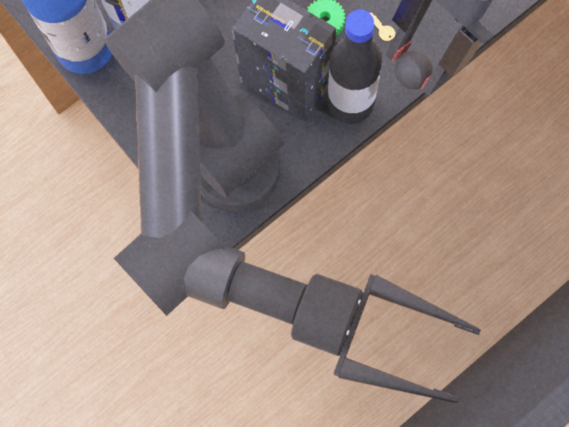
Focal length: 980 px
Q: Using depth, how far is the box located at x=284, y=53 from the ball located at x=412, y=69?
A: 0.15m
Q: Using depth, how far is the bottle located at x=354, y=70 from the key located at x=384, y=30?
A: 0.20m
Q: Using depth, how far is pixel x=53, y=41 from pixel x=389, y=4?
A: 0.43m
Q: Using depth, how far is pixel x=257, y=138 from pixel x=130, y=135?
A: 0.22m
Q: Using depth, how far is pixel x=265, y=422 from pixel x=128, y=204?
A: 0.57m
